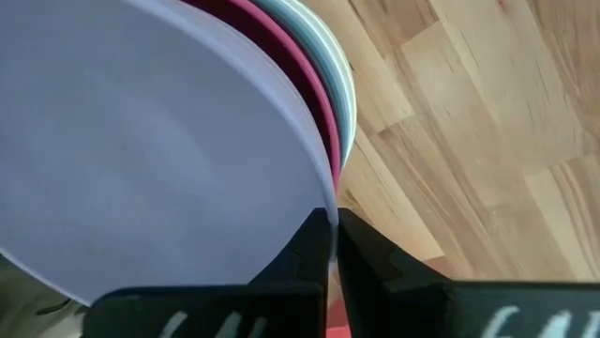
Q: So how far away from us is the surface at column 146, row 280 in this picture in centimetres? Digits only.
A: 14.4
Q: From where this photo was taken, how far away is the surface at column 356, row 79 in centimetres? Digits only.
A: 24.4
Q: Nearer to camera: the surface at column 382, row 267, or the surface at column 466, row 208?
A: surface at column 382, row 267
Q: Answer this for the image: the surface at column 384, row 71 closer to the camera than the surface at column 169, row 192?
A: No.
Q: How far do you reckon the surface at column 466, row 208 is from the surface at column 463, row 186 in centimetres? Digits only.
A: 2.4
